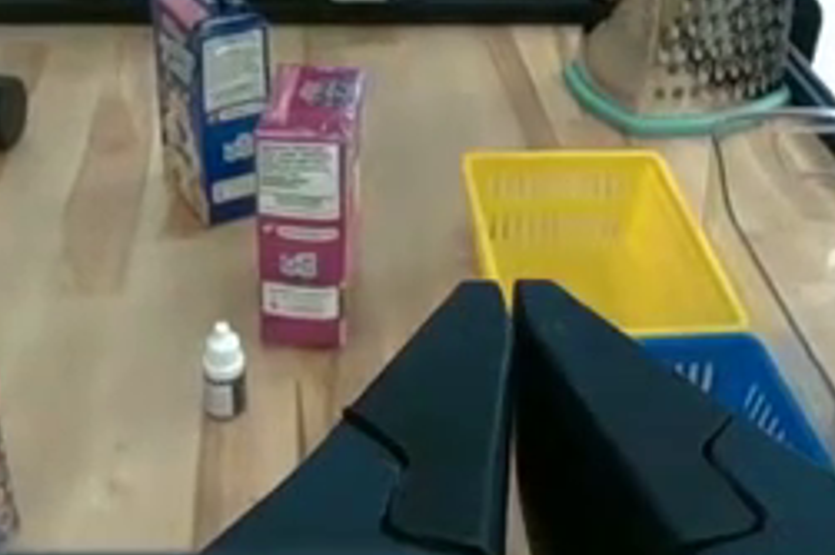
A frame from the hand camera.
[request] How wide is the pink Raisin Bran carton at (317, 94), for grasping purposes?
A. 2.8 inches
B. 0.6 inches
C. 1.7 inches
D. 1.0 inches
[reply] C.
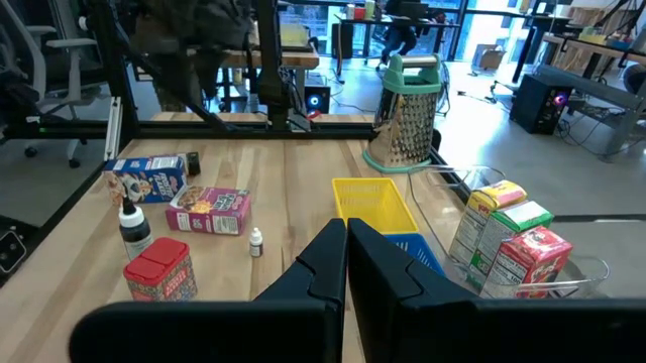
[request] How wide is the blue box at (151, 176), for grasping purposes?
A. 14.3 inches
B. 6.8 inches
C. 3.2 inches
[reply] C.
